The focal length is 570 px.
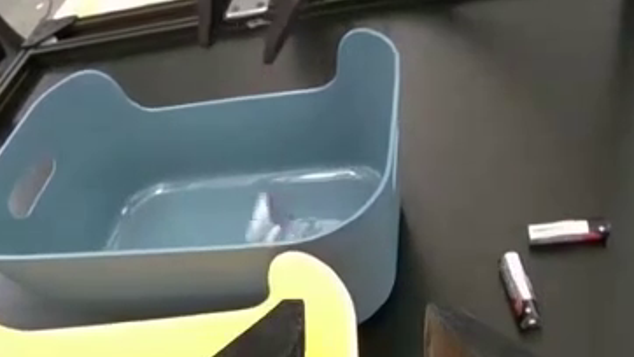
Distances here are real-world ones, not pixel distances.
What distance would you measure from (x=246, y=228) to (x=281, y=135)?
0.08 meters

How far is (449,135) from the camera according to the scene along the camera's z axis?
50.0cm

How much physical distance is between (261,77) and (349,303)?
44.2cm

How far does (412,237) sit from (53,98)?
1.009ft

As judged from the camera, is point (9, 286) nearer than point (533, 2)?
Yes

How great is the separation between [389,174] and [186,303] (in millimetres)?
145

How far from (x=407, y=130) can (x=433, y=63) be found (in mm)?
106

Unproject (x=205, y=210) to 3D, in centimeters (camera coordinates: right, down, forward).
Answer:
(-9.9, 2.9, 50.2)

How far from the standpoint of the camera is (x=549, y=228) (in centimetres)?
39.0

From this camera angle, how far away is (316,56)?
2.145 ft

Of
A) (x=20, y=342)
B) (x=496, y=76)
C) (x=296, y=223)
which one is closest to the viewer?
(x=20, y=342)

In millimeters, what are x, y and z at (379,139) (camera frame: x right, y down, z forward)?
(49, -30, 458)

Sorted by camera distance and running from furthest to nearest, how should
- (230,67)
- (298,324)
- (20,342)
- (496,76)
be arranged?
(230,67)
(496,76)
(20,342)
(298,324)

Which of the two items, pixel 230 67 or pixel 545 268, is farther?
pixel 230 67

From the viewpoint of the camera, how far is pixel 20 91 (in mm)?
788

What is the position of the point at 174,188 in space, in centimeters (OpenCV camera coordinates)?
(-13.4, 1.0, 53.4)

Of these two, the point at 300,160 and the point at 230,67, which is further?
the point at 230,67

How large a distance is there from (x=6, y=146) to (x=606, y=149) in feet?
1.50

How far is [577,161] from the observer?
442 mm

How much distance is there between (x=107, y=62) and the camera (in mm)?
783

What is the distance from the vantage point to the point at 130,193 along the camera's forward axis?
528mm

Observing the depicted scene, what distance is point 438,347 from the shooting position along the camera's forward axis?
0.306 ft

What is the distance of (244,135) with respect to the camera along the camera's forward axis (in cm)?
49.6
